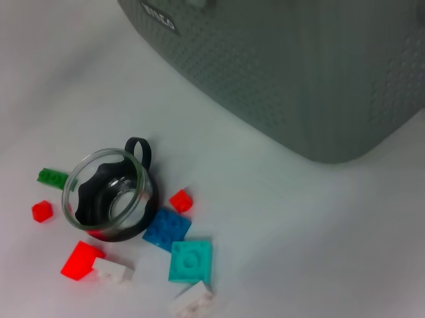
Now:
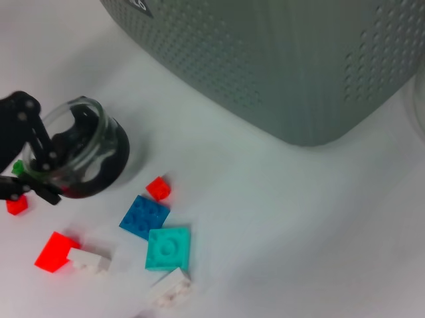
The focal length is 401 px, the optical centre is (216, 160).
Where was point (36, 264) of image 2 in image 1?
[62, 271]
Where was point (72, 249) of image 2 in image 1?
[97, 258]
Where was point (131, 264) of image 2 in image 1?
[154, 275]
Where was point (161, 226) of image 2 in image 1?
[183, 239]
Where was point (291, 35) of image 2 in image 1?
[321, 65]
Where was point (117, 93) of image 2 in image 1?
[140, 104]
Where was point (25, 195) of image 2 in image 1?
[50, 202]
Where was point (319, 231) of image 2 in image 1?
[339, 249]
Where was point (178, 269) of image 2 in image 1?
[200, 282]
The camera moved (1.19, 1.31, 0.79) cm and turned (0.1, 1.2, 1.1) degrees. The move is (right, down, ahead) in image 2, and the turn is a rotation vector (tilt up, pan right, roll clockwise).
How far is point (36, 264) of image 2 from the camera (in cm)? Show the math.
In image 1: (62, 271)
Lens distortion: small
With the camera's turn undone = (62, 271) rotated by (-0.1, -1.2, -1.1) degrees = (54, 276)
Parallax in x = 54 - 36 = 18 px
Pixels from centre = 54 - 216 = -162 px
Depth = (focal length * move right - pixels from centre * move ahead) / parallax = (401 * 1.19 - (-162) * 0.79) / 18 = (477.19 - (-127.98)) / 18 = 605.17 / 18 = 33.6 cm
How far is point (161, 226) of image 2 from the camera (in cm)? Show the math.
In image 1: (183, 239)
Lens distortion: small
With the camera's turn undone = (183, 239) rotated by (-0.1, -1.2, -1.1) degrees = (176, 241)
Parallax in x = 176 - 161 = 15 px
Pixels from centre = 176 - 216 = -40 px
Depth = (focal length * move right - pixels from centre * move ahead) / parallax = (401 * 1.19 - (-40) * 0.79) / 15 = (477.19 - (-31.6)) / 15 = 508.79 / 15 = 33.9 cm
